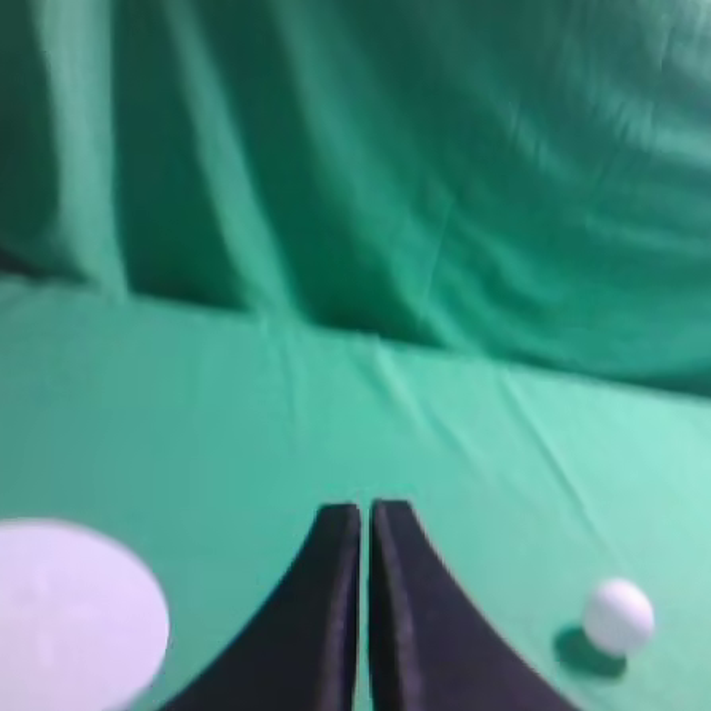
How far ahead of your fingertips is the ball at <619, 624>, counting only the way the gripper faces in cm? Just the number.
25.4
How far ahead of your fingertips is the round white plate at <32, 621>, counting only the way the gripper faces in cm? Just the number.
19.1
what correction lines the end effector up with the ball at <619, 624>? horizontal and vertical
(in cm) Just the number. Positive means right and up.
[14.2, -22.3]
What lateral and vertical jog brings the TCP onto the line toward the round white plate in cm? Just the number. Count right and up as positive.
[-15.1, -17.0]
